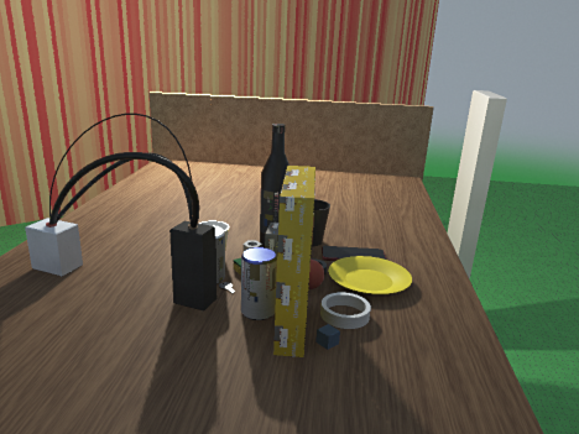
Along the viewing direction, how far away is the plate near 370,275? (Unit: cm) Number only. 109.0
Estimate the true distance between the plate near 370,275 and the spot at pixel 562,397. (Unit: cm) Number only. 156.0
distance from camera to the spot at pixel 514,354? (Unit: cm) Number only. 239.0
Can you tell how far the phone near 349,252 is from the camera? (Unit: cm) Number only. 118.8
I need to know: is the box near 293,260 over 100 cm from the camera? no
